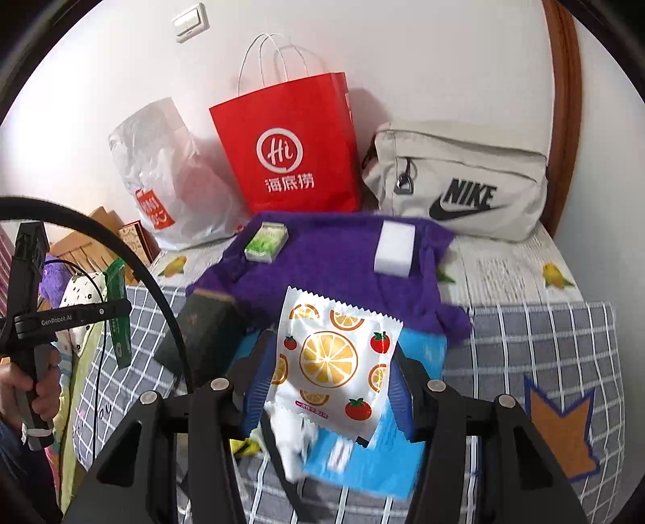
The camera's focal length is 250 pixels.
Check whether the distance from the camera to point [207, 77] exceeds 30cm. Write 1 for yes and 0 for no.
1

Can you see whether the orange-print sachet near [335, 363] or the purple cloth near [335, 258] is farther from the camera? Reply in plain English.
I think the purple cloth.

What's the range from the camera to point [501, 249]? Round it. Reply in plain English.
I'd say 35cm.

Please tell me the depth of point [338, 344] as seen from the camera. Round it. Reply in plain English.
Maybe 11cm.

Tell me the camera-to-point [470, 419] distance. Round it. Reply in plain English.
Point [470, 419] sits about 6cm away.

